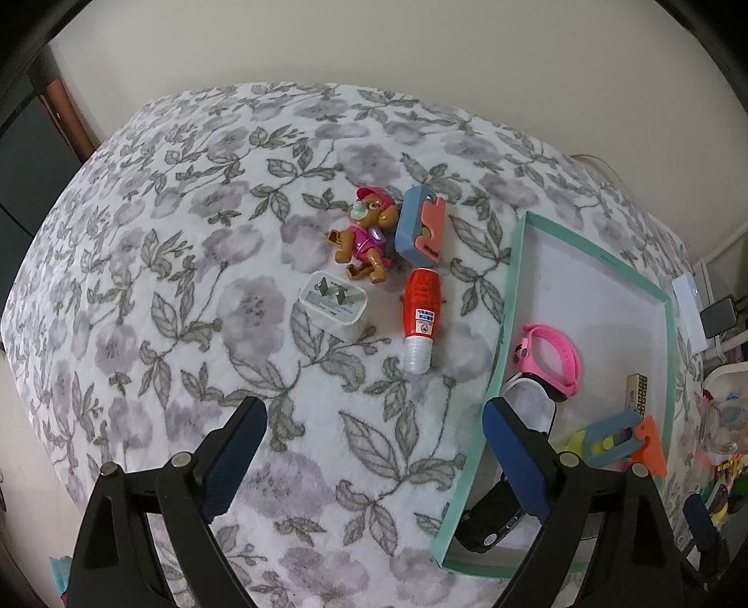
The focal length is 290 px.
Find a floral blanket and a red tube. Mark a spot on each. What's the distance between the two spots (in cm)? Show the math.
Floral blanket: pixel (152, 309), depth ≈ 21.5 cm
Red tube: pixel (421, 300), depth ≈ 20.0 cm
Difference across the image ≈ 24.5 cm
Depth difference = 21.5 - 20.0 = 1.5 cm
Total distance = √(difference across the image² + depth difference²) = √(24.5² + 1.5²) = 24.5 cm
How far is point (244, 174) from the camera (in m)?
0.270
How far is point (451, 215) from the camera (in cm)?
25.2
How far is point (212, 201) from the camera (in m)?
0.257
